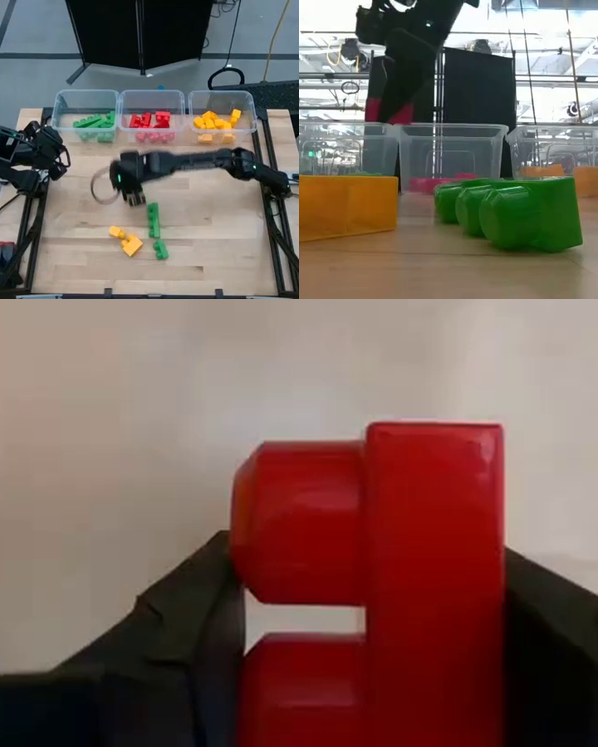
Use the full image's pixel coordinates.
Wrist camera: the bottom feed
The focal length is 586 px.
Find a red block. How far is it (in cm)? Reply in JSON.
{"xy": [384, 593], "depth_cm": 7.7}
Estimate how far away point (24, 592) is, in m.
0.190
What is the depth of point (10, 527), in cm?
19.0
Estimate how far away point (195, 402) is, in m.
0.206
